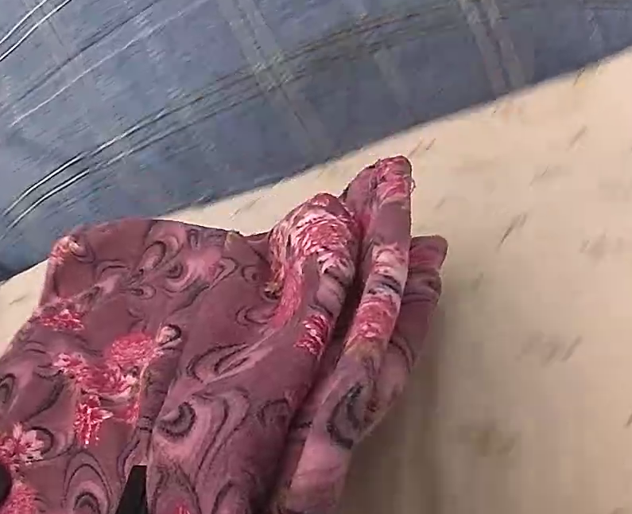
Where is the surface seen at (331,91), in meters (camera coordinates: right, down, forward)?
(0.015, -0.118, 0.340)

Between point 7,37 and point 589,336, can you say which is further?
point 7,37

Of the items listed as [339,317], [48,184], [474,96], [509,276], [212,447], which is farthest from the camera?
[48,184]

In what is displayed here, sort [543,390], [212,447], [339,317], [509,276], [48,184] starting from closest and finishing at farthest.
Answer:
[212,447] < [339,317] < [543,390] < [509,276] < [48,184]

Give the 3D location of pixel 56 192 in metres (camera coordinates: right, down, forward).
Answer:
(-0.243, -0.070, 0.424)

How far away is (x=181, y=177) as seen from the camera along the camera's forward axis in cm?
39.4

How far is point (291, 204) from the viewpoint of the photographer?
344mm

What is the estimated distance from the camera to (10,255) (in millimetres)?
473

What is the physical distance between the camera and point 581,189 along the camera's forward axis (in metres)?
0.23

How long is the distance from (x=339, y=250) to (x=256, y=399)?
4.8 centimetres

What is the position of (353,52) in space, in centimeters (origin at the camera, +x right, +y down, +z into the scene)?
(3.1, -14.3, 32.2)

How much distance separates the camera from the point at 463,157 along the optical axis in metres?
0.29

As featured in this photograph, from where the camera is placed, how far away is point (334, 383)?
3.94 inches

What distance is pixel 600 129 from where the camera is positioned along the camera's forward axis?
0.827 feet

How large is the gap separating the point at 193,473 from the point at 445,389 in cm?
11.8

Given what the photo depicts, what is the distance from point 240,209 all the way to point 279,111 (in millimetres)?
81

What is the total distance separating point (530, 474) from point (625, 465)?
0.03 meters

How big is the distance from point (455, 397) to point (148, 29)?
34.0 cm

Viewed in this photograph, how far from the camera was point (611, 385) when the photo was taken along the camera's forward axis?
14.7cm

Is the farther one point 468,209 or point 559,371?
point 468,209

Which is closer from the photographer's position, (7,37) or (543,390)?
(543,390)

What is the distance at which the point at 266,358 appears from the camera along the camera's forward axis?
0.10 meters
